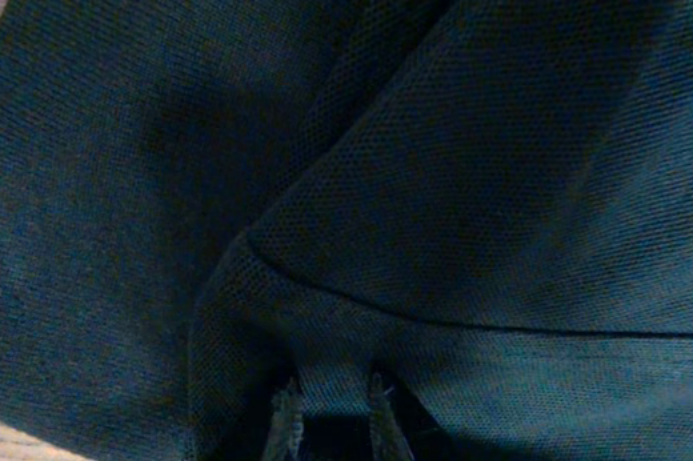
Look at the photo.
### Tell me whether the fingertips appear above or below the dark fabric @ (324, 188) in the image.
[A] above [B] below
[B]

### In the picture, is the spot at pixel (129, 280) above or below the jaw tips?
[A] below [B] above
[B]

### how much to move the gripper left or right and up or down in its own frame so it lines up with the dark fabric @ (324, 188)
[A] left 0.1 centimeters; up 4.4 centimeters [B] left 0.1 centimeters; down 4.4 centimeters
[A]

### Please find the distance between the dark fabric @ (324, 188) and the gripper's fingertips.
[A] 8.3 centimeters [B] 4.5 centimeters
[B]

